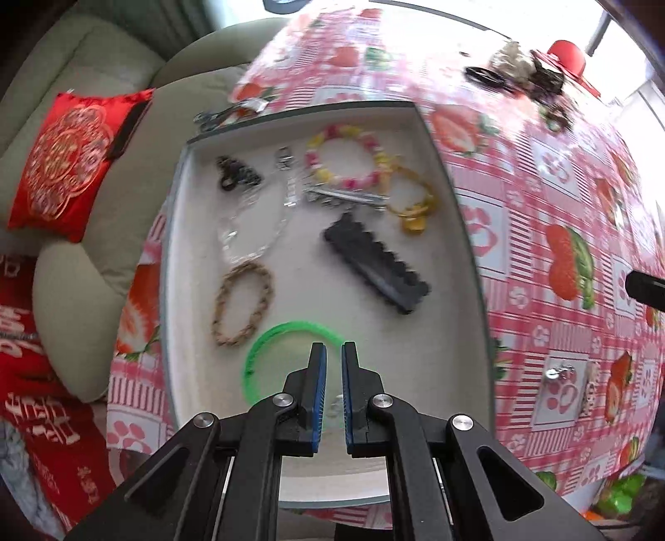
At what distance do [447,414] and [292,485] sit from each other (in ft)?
0.40

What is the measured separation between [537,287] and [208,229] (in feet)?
0.93

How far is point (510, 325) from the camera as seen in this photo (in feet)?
0.55

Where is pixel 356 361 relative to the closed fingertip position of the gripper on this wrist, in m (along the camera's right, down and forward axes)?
(0.009, -0.002, -0.025)

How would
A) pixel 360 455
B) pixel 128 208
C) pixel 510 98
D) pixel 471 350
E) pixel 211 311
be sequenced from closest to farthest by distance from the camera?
pixel 360 455 → pixel 471 350 → pixel 211 311 → pixel 510 98 → pixel 128 208

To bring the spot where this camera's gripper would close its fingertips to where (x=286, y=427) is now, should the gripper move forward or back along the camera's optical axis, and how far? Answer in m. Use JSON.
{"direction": "back", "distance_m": 0.060}

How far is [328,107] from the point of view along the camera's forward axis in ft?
0.59

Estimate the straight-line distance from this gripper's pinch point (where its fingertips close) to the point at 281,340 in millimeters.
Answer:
54

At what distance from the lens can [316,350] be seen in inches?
4.47

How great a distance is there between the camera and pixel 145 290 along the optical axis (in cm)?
17.3

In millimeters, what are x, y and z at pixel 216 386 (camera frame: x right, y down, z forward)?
(-88, 76, 166)

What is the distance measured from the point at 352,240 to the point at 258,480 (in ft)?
0.51

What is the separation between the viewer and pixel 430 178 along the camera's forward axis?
182mm

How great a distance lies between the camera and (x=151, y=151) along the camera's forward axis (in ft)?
1.12

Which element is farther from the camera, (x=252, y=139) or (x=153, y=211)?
(x=153, y=211)

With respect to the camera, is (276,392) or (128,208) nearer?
(276,392)

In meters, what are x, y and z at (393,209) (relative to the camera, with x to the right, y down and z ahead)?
(0.042, -0.054, 0.176)

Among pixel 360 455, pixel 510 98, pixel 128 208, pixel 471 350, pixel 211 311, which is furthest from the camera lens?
pixel 128 208

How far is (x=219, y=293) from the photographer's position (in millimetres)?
176

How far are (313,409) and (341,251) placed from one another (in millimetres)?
118

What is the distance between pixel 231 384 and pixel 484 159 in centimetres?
29.6

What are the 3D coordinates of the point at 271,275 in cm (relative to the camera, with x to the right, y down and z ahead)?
(-4.5, -0.6, 17.7)

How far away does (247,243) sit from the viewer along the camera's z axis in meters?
0.19

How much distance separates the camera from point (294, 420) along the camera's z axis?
74mm

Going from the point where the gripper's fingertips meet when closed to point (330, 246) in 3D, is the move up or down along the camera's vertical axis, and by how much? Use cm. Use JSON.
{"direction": "up", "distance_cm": 6.2}

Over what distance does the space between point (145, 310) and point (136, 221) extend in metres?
0.26

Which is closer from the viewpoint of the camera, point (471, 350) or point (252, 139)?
point (471, 350)
